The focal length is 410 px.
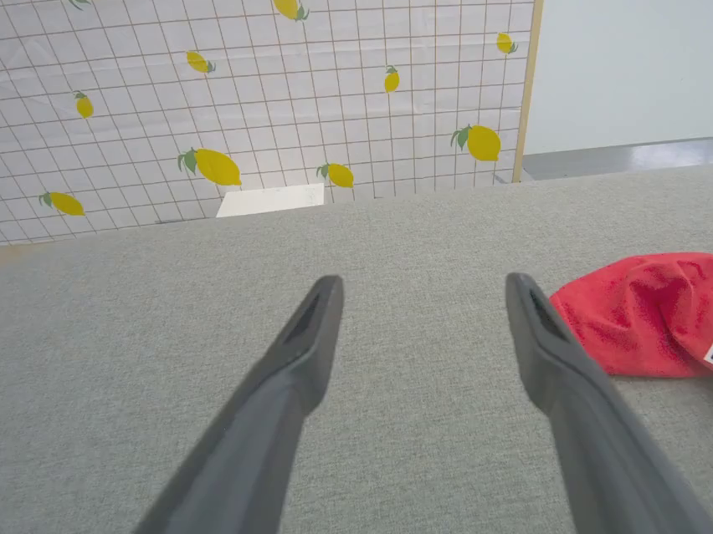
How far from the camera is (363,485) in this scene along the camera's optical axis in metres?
0.205

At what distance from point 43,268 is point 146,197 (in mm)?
607

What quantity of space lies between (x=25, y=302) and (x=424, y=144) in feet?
2.518

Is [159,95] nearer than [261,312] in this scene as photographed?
No

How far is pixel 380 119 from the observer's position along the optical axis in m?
0.880

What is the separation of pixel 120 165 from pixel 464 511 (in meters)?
0.977

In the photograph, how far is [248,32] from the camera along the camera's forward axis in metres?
0.768

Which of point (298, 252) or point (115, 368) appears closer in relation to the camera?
point (115, 368)

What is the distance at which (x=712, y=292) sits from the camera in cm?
22.0

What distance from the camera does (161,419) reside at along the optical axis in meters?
0.252

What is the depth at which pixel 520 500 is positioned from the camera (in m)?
0.188

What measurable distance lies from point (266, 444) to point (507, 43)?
93.1 centimetres

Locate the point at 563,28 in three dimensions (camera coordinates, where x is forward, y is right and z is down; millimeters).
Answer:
(936, 514, -598)

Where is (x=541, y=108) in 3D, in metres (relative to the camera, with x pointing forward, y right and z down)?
(1.057, 0.508, -0.442)

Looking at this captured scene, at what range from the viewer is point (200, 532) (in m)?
0.055

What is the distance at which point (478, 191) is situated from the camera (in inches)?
17.07

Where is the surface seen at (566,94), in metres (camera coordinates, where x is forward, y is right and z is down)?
(1.040, 0.574, -0.476)

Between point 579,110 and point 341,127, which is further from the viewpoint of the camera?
point 579,110

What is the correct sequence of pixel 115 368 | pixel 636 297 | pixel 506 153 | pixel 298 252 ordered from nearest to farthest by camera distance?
pixel 636 297, pixel 115 368, pixel 298 252, pixel 506 153

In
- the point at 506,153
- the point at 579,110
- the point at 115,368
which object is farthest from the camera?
the point at 579,110

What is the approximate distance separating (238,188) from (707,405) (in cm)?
93.4

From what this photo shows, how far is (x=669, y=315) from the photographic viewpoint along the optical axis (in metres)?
0.225

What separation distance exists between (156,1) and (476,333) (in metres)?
0.812
